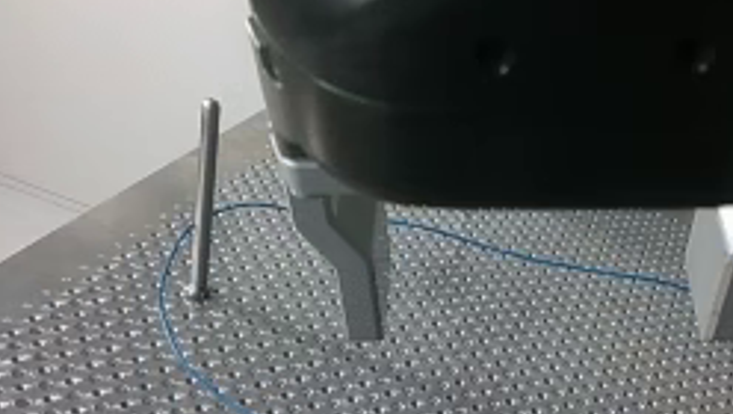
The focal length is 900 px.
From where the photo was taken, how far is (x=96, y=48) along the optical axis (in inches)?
72.29

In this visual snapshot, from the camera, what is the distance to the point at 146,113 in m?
1.853

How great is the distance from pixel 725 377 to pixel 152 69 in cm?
135.7

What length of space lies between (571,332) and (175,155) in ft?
4.182

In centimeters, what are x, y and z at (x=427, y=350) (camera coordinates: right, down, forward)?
(4.6, 10.9, 67.9)

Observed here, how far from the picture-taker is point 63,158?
6.528 ft

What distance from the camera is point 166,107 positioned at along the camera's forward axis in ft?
5.990

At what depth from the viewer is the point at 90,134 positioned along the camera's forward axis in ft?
6.345

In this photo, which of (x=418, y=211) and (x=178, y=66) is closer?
(x=418, y=211)

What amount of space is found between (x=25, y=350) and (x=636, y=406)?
0.430 metres

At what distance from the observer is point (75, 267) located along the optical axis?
70.3 cm

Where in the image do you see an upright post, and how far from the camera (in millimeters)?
[205,196], 655 millimeters

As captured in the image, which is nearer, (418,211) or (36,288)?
(36,288)

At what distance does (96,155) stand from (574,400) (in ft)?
4.913

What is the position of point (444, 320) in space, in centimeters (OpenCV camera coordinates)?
(6.2, 9.1, 71.7)

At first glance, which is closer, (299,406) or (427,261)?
(299,406)

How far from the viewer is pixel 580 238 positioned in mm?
881

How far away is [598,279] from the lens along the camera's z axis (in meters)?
0.812
